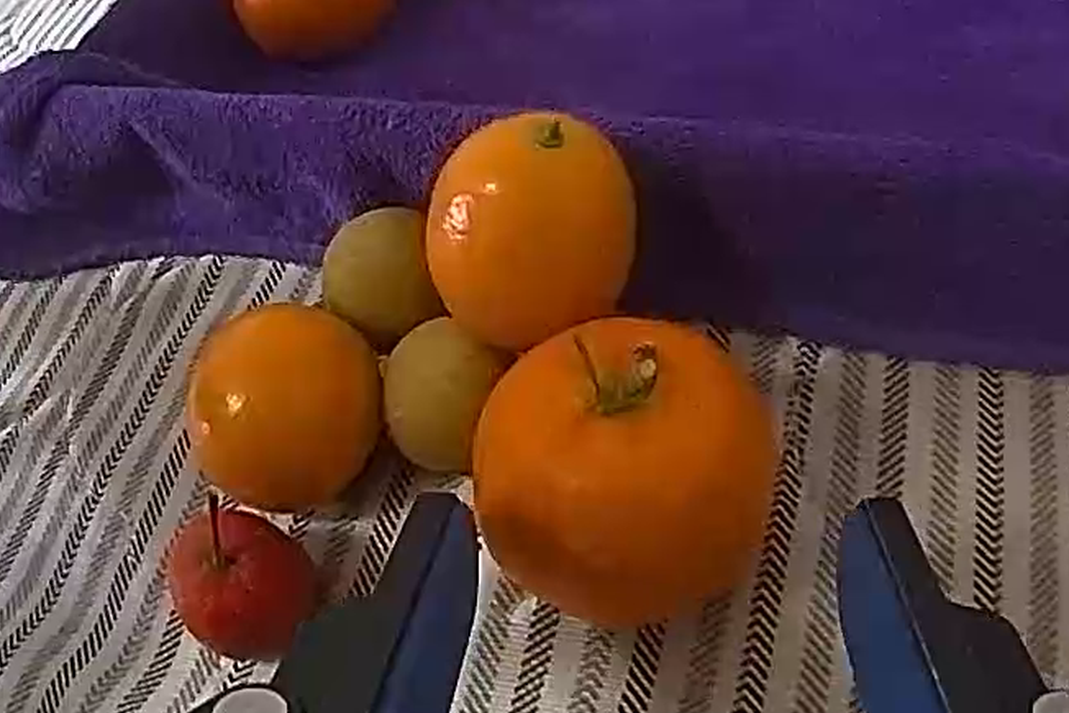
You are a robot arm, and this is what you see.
Q1. If this photo were flipped vertically, top to bottom, would the large orange at (628, 449) be on the left or right side of the small red fruit at (245, 582)?
A1. right

Q2. Would it be wrong to deny that the large orange at (628, 449) is to the left of the small red fruit at (245, 582), from the camera's perspective?
A2. no

